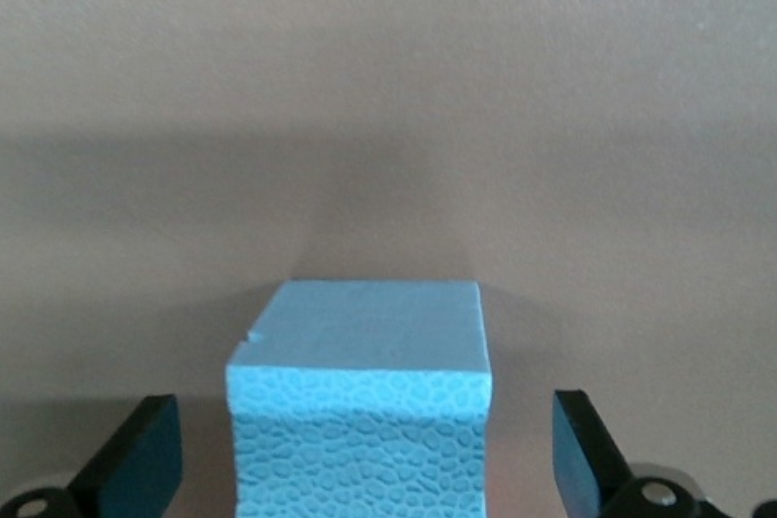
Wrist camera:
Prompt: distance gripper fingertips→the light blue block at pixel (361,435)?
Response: 0.024 metres

